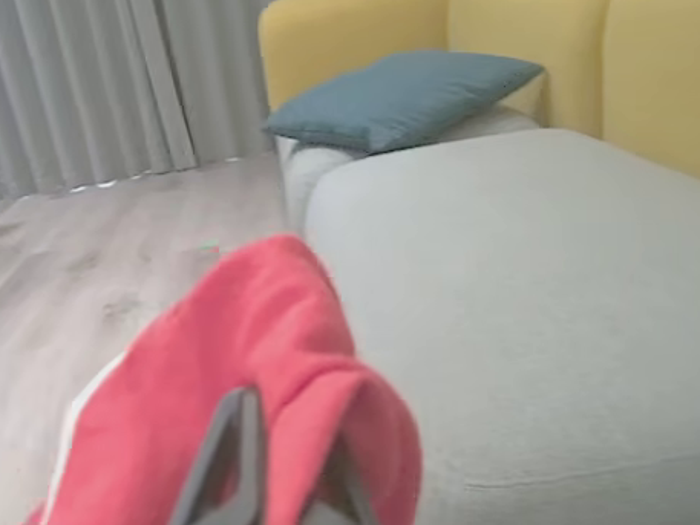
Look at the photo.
the point at (22, 205) observed depth:
3.39 m
d(the point at (196, 159), the point at (685, 383)):
3.24 m
depth order the point at (685, 383) vs the point at (196, 159) - farther:
The point at (196, 159)
